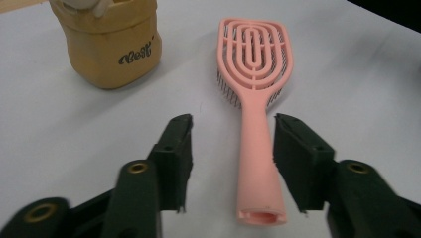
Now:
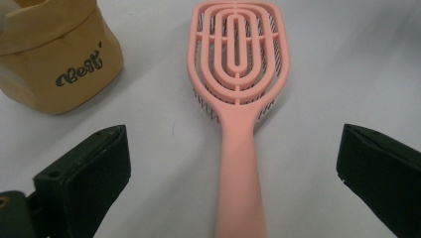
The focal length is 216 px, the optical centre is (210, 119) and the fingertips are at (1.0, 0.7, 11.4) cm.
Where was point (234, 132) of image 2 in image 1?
[252, 110]
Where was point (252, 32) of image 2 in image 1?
[265, 41]
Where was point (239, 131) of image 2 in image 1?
[256, 109]
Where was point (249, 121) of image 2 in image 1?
[263, 102]
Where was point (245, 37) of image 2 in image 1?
[259, 44]
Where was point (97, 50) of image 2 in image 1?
[150, 41]
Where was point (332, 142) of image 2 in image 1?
[324, 127]
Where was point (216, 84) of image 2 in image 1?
[239, 74]
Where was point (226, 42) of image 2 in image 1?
[245, 46]
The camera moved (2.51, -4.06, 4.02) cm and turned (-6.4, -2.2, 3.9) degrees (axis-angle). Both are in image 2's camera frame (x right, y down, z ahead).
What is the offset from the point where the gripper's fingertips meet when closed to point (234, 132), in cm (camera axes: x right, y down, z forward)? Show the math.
Same point in image 1: (252, 110)
Lens distortion: small
Corrected for the turn = (252, 110) rotated by (6.4, 2.2, -3.9) degrees = (260, 82)
Shift in y = 82 − 132 = -50 px
Pixels from centre = 82 − 119 = -37 px
Depth = (focal length × move down − pixels from centre × move ahead) ÷ shift = (216 × (-4.06) − (-37) × 4.02) ÷ (-50) = (-876.96 − (-148.74)) ÷ (-50) = -728.22 ÷ (-50) = 14.6 cm
Right of the camera = (x − centre x) × depth ÷ focal length = (234 − 210) × 14.6 ÷ 216 = 1.6 cm
Down from the camera = (y − centre y) × depth ÷ focal length = (132 − 119) × 14.6 ÷ 216 = 0.9 cm
From the fingertips = (right, down, depth) − fingertips = (1.6, 0.9, 14.6) − (1.0, 0.7, 11.4) = (0.6, 0.2, 3.2) cm
Would closing now pinch that exact spot? no
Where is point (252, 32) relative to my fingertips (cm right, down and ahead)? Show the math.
Same point in image 1: (265, 41)
Lens distortion: small
Corrected for the turn = (265, 41) rotated by (6.4, 2.2, -3.9) degrees = (270, 7)
Shift in y = 7 − 32 = -25 px
Pixels from centre = 7 − 119 = -112 px
Depth = (focal length × move down − pixels from centre × move ahead) ÷ shift = (216 × (-4.06) − (-112) × 4.02) ÷ (-25) = (-876.96 − (-450.24)) ÷ (-25) = -426.72 ÷ (-25) = 17.1 cm
Right of the camera = (x − centre x) × depth ÷ focal length = (252 − 210) × 17.1 ÷ 216 = 3.3 cm
Down from the camera = (y − centre y) × depth ÷ focal length = (32 − 119) × 17.1 ÷ 216 = -6.9 cm
From the fingertips = (right, down, depth) − fingertips = (3.3, -6.9, 17.1) − (1.0, 0.7, 11.4) = (2.3, -7.6, 5.7) cm
Would closing now pinch that exact spot? no
